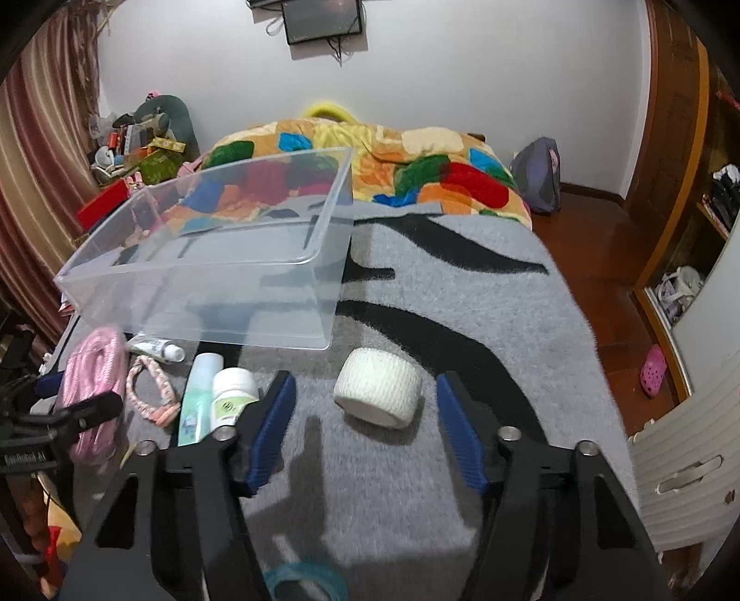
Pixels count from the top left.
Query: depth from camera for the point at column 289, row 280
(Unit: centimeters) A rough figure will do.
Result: Estimated at 13 cm.
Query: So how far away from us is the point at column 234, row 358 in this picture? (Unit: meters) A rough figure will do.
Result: The point at column 234, row 358 sits about 0.17 m away.
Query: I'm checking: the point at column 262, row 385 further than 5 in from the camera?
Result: yes
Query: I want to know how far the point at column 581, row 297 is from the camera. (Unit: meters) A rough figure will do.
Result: Somewhere near 0.95 m.
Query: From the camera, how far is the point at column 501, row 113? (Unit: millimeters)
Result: I'd say 1230 mm.
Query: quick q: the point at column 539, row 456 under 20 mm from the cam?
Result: no
